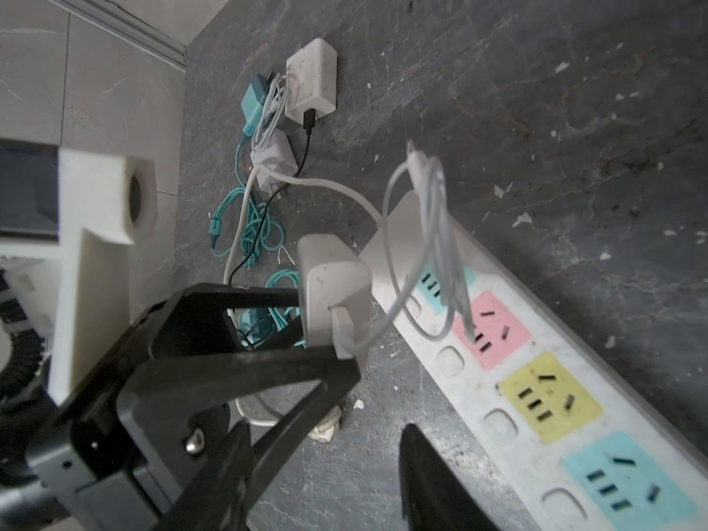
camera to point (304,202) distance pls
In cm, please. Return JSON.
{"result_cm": 33.9}
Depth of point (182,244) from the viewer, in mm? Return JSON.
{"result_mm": 541}
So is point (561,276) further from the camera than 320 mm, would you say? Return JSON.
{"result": false}
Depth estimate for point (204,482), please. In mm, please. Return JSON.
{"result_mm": 66}
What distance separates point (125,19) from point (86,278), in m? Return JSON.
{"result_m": 0.700}
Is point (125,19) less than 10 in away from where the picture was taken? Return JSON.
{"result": false}
